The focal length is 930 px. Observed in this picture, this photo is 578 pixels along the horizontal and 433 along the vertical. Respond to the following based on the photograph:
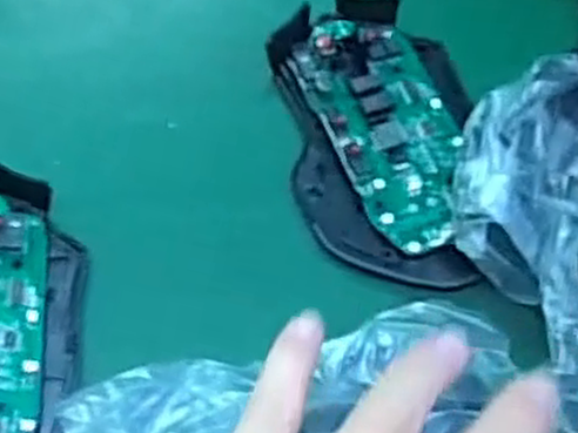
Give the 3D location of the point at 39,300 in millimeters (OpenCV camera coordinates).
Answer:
(-85, 29, 306)

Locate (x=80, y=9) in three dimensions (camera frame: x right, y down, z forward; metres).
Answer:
(-0.087, -0.086, 0.377)

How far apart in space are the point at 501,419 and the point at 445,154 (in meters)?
0.127

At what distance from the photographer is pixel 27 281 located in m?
0.308

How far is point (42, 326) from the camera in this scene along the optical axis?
0.305 metres

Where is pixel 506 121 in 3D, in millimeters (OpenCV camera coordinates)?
(73, -32, 329)

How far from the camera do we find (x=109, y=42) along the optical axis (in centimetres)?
38.2

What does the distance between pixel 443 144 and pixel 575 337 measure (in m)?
0.086

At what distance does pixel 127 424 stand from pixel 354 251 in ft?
0.354

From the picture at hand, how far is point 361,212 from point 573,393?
9.0 centimetres

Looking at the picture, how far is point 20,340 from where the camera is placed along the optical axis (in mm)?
299

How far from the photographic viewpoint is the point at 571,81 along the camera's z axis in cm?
33.0

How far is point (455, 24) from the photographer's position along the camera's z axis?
549mm

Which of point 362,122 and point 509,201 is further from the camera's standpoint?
point 362,122

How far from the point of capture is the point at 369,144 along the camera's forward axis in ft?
1.129

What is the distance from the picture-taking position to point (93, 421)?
26.8 centimetres

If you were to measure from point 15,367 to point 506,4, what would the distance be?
1.216 feet

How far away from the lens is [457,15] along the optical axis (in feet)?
1.798

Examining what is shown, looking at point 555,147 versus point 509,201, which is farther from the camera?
point 555,147

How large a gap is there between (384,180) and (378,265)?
0.031 m
